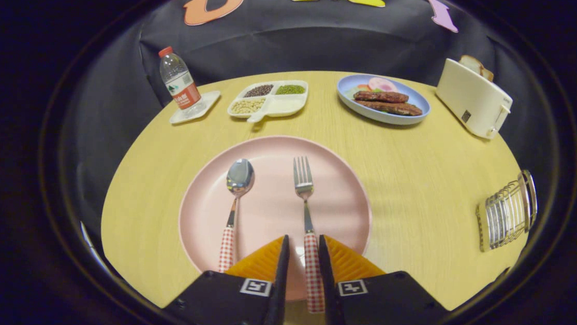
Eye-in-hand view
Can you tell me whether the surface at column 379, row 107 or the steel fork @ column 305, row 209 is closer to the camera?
the steel fork @ column 305, row 209
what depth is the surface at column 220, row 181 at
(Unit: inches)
about 8 inches
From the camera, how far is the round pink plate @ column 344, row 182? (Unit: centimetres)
about 18 centimetres
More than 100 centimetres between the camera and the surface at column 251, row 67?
nope
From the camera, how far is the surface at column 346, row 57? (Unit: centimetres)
about 48 centimetres
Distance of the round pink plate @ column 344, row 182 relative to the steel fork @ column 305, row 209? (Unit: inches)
about 2 inches
